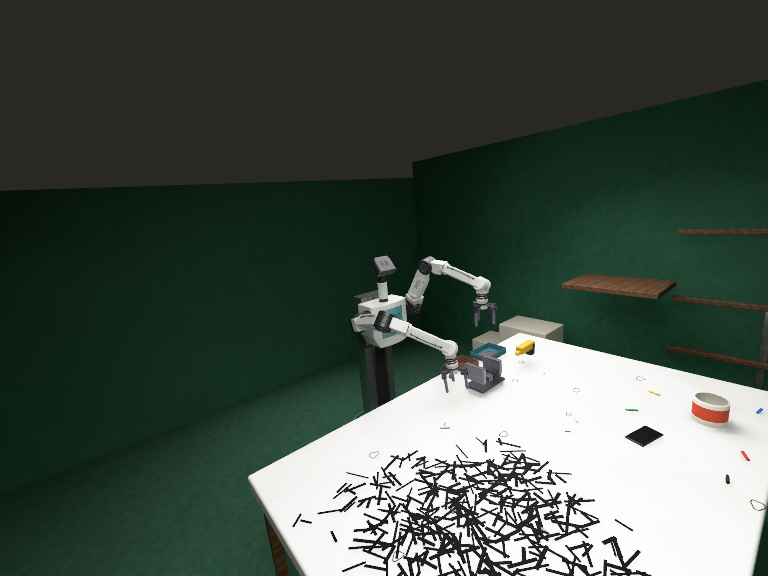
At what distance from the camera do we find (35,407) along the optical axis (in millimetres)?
2664

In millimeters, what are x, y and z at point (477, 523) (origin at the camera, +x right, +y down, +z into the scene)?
(322, 811, 1199)

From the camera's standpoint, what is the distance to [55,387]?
8.933 feet

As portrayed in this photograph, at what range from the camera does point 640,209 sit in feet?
9.371

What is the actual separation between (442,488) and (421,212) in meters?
3.894

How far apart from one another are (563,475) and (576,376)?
868mm

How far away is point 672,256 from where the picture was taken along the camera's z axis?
108.63 inches

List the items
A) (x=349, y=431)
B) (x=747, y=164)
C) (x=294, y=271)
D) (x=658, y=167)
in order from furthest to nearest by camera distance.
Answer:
(x=294, y=271)
(x=658, y=167)
(x=747, y=164)
(x=349, y=431)

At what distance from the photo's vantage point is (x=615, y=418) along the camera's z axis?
5.502 ft

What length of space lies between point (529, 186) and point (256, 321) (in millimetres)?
3138

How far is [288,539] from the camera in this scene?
3.974 ft

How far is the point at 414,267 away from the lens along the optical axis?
4.986m

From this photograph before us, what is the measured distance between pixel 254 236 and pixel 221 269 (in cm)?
46.0

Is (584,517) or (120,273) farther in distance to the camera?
(120,273)

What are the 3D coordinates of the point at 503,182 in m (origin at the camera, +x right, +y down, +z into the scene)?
(1.286, -1.136, 3.749)

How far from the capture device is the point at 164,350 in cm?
315.7

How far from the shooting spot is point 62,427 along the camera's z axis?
2777 millimetres

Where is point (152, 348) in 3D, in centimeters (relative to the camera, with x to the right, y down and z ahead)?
(-205.9, 53.8, 309.7)

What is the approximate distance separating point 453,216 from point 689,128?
7.541 feet

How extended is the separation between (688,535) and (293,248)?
139.98 inches

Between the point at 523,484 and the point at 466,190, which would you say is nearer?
the point at 523,484

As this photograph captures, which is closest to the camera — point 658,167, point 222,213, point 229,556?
point 229,556

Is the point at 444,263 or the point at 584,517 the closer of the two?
the point at 584,517
